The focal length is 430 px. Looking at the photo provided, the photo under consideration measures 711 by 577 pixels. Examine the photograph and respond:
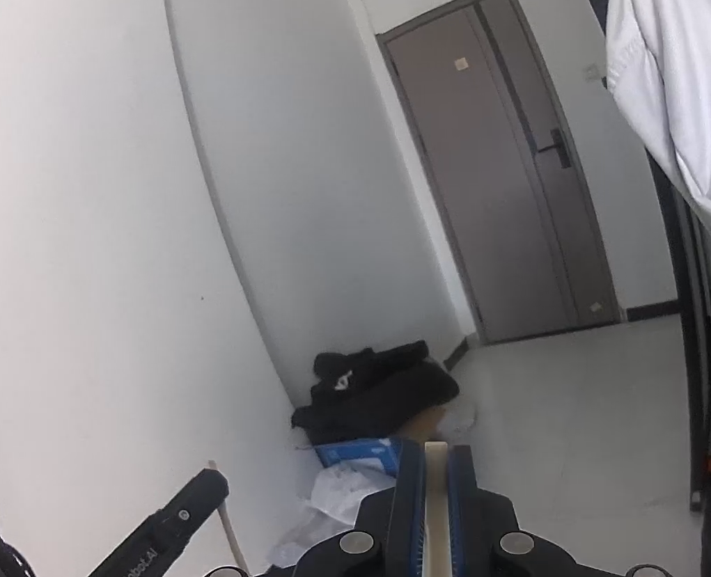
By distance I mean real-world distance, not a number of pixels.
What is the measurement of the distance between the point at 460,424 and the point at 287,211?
1059mm

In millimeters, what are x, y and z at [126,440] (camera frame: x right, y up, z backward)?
(-574, -337, -893)

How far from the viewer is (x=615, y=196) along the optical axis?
1855 mm

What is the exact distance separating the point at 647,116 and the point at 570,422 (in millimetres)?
1375

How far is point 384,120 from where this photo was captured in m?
2.316

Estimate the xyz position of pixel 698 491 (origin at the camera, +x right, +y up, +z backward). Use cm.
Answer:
(76.2, -44.4, -65.5)

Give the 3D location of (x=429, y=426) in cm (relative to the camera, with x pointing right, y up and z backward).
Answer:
(22.3, -42.6, -126.8)

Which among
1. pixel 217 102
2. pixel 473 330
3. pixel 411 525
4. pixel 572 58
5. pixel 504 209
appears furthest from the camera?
pixel 473 330

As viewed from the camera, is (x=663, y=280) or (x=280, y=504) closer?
(x=280, y=504)

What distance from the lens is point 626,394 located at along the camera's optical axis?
1.334 m

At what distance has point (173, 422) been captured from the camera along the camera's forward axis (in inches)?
39.66

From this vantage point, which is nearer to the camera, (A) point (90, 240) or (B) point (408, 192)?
(A) point (90, 240)

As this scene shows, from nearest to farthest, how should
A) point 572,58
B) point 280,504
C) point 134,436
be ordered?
point 134,436
point 280,504
point 572,58

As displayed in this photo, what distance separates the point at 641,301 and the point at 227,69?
224.6 centimetres

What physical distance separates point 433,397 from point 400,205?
1181 mm

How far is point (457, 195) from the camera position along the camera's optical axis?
92.77 inches

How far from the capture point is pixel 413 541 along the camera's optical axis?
7.7 centimetres

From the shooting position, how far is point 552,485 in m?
1.053

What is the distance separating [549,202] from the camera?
207.4 cm

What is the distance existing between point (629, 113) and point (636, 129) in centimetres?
1.2

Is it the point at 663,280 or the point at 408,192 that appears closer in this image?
the point at 663,280

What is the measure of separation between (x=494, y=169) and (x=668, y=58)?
212.8 centimetres

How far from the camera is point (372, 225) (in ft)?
6.531
